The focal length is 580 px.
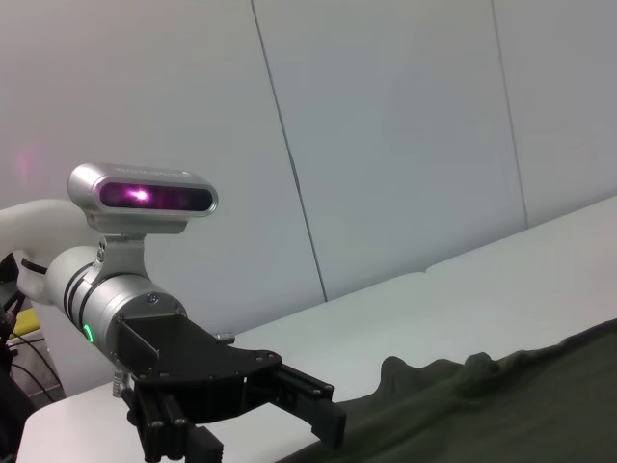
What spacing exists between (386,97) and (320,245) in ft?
0.822

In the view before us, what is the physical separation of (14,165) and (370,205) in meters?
0.506

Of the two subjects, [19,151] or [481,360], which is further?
[19,151]

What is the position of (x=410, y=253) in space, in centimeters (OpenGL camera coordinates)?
(16.0, -3.2, -96.8)

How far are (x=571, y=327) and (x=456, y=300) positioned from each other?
6.94 inches

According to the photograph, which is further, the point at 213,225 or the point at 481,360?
the point at 213,225

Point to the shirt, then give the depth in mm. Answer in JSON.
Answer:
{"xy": [482, 404], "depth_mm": 516}

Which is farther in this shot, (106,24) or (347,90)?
(347,90)

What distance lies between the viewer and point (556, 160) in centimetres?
103.2

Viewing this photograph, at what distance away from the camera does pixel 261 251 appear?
2.900ft

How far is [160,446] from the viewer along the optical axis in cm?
26.9

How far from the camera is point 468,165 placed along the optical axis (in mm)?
976

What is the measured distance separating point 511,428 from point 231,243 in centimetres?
51.7

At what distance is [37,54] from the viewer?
29.14 inches

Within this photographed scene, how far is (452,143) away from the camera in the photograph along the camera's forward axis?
95.9cm

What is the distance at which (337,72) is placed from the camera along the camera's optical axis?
0.874 metres

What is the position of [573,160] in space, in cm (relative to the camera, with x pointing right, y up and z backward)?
(45.8, 13.0, -104.2)

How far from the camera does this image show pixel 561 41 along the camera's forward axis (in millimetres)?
991
